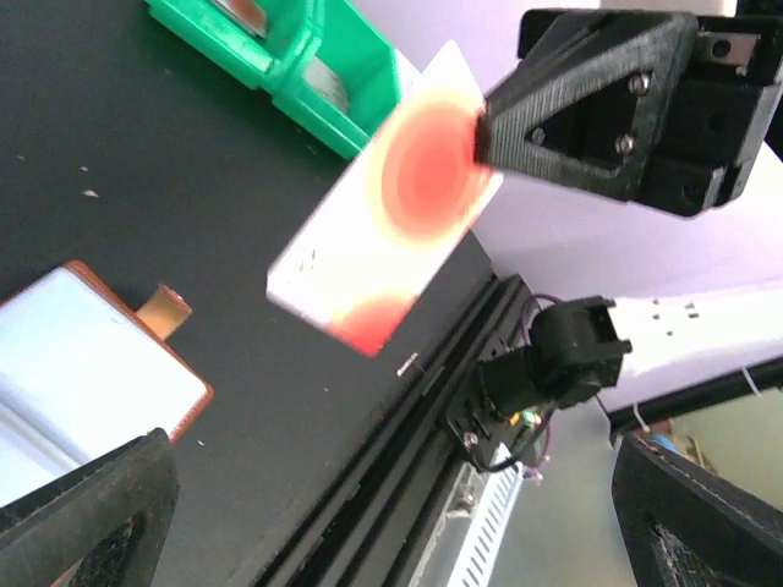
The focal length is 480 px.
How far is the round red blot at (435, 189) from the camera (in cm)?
15.0
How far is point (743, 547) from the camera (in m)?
0.061
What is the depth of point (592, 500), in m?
0.604
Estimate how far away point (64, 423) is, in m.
0.212
